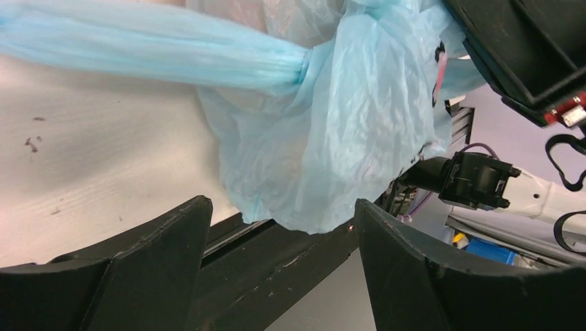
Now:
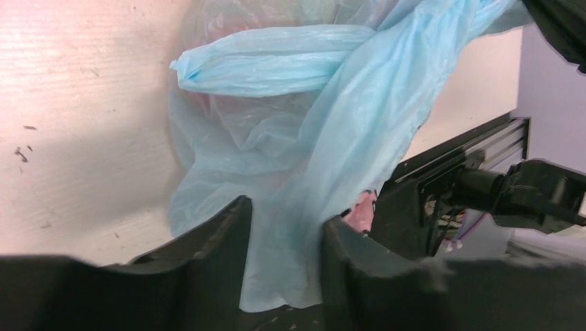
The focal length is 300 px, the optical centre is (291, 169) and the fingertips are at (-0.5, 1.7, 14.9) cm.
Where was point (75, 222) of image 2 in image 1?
[84, 207]
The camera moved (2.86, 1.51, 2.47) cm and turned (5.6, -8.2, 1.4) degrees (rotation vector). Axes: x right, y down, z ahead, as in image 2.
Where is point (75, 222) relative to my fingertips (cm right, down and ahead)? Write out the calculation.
Same point in image 1: (84, 207)
Lens distortion: small
Without the rotation = (84, 207) rotated by (-5.6, 8.2, -1.4) degrees = (140, 237)
Shift in x = 140 - 75 = 65 px
Pixels from centre = 140 - 291 = -151 px
Depth = (focal length * move right - pixels from centre * move ahead) / shift = (300 * 2.86 - (-151) * 2.47) / 65 = (858 - (-372.97)) / 65 = 1230.97 / 65 = 18.9 cm
Right of the camera: about -13.8 cm
Down from the camera: about 3.4 cm
Offset = (right, down, depth) - fingertips = (-13.8, 3.4, 18.9) - (-0.5, 1.7, 14.9) = (-13.3, 1.7, 4.0) cm
Would the fingertips close on that exact spot? no
